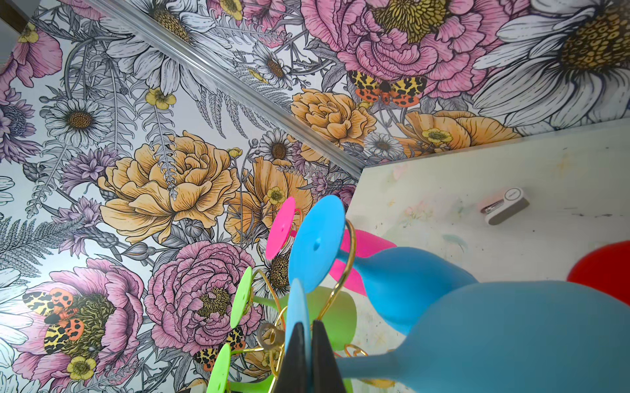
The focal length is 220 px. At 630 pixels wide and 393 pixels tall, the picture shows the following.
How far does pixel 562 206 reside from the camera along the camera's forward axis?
1.040ft

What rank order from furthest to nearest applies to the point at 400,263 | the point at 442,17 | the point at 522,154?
1. the point at 522,154
2. the point at 442,17
3. the point at 400,263

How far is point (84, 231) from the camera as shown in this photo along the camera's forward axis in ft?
1.87

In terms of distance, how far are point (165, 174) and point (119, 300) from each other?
0.34 meters

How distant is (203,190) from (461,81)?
66.7 cm

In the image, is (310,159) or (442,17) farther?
(310,159)

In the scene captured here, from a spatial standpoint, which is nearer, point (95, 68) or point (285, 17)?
point (285, 17)

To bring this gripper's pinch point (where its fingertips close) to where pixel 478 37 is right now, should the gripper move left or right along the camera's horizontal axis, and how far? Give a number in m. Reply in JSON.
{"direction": "right", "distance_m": 0.233}

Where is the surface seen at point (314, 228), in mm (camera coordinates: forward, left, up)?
(183, -5, -16)

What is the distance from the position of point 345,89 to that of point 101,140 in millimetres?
631

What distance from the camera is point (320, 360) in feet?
0.23

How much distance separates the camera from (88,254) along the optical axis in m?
0.57

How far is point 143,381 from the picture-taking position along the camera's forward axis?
0.64m

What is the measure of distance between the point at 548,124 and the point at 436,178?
0.633 ft

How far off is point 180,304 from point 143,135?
468 mm

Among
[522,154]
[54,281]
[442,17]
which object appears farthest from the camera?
[54,281]

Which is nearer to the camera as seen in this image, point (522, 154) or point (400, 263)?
point (400, 263)

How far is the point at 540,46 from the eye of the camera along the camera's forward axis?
0.28m

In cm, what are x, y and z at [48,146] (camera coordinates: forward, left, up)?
(53.3, 62.8, 14.2)

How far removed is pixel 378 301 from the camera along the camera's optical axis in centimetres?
18.7

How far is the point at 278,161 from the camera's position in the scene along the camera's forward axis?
2.481 ft

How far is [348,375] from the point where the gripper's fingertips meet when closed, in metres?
0.03

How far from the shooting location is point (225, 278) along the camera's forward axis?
71.1 centimetres

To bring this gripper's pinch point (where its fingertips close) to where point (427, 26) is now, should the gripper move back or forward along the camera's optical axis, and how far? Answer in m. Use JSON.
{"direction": "forward", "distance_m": 0.222}

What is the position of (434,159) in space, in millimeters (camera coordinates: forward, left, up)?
(550, -314, 114)

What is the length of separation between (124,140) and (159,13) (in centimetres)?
30.7

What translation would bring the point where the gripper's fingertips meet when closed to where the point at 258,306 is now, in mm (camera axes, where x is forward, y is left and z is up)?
(661, 170, -266)
